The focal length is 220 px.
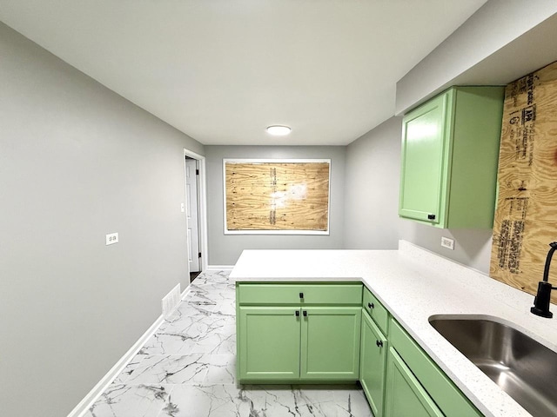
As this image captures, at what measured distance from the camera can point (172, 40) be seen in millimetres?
1232

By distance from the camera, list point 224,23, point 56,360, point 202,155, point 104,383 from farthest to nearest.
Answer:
1. point 202,155
2. point 104,383
3. point 56,360
4. point 224,23

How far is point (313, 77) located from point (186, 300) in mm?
3166

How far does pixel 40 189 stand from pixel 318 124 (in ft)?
8.46

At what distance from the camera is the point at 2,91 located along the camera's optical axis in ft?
3.60

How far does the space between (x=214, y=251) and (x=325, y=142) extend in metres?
2.87

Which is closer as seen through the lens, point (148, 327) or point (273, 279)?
point (273, 279)

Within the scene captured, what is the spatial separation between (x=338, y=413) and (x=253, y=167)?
3517mm

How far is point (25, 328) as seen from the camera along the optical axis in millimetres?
1198

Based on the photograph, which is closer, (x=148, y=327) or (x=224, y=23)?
(x=224, y=23)

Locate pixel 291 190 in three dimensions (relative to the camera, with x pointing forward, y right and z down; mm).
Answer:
(4215, 239, -338)

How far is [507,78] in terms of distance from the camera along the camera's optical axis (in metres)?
1.17

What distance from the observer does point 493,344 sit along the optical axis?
42.7 inches

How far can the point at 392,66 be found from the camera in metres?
1.48

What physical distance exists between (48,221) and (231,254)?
3.10 m

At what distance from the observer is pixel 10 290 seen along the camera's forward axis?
3.71 feet

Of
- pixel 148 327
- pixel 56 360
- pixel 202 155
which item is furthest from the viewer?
pixel 202 155

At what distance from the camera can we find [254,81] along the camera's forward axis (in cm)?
167

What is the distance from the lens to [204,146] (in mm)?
4094

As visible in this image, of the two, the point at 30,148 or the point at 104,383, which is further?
the point at 104,383

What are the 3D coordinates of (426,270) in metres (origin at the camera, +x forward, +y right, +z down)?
(1.76, 1.16, 0.49)

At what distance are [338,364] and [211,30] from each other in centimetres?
228

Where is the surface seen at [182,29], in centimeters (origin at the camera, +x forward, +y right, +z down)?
(115, -50, -92)
